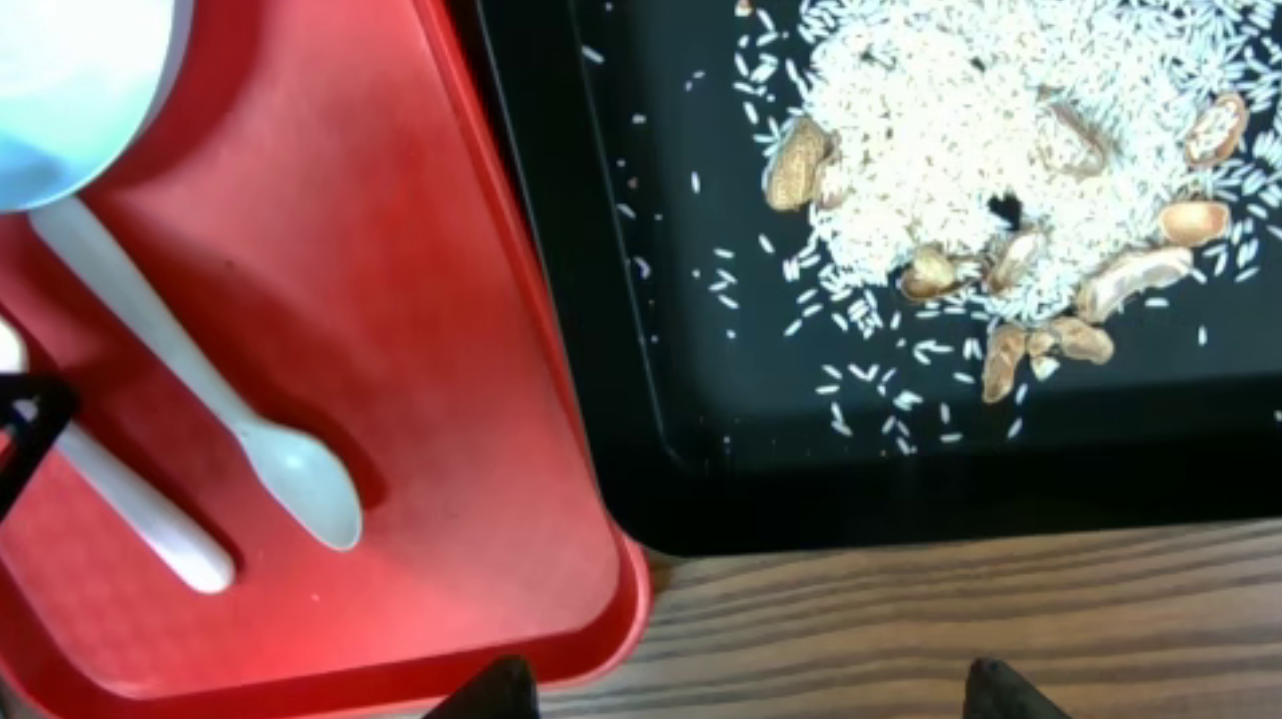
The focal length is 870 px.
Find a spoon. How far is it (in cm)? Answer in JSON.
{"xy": [301, 470], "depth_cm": 31.1}
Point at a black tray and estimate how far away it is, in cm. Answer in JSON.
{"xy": [1151, 446], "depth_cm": 26.6}
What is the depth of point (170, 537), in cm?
33.0
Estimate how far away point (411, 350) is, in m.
0.295
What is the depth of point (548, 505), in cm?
30.9
